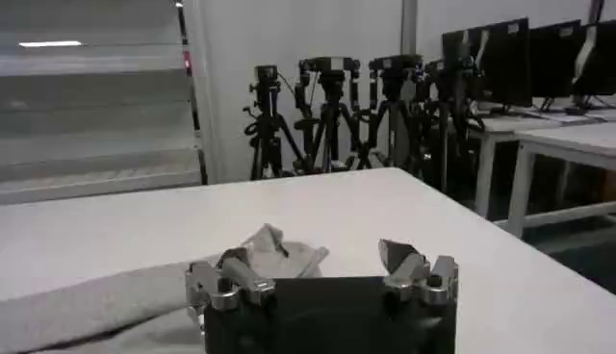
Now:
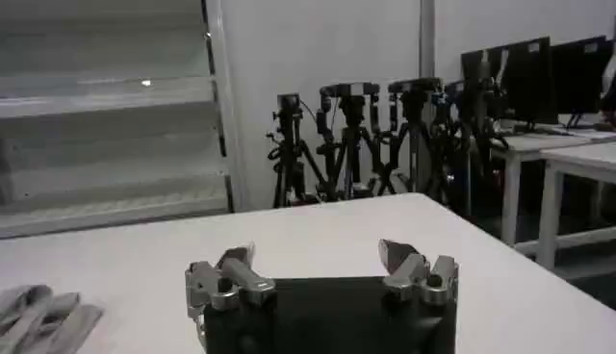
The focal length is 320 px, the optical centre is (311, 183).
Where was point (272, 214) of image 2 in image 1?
[249, 186]
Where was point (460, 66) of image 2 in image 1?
[441, 46]
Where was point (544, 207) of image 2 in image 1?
[515, 186]
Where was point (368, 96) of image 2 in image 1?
[348, 72]
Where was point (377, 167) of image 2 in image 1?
[356, 145]
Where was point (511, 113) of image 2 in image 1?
[488, 95]
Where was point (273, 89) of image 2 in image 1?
[251, 62]
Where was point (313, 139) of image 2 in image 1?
[291, 113]
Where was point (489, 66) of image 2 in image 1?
[469, 45]
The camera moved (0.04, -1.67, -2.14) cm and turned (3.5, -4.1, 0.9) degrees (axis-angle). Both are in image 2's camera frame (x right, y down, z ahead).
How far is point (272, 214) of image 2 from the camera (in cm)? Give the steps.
Match in image 1: (249, 186)
Lens distortion: small
With the camera's turn undone = (249, 186) rotated by (-3.5, 4.1, -0.9) degrees = (273, 206)
Parallax in y = 206 - 214 = -8 px, too small to triangulate
Depth ≈ 72.4 cm
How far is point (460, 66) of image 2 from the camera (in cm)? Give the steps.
Match in image 1: (441, 46)
Lens distortion: small
With the camera's turn undone = (441, 46) rotated by (-3.5, 4.1, -0.9) degrees = (463, 62)
Parallax in y = 62 - 66 = -4 px, too small to triangulate
Depth ≈ 182.1 cm
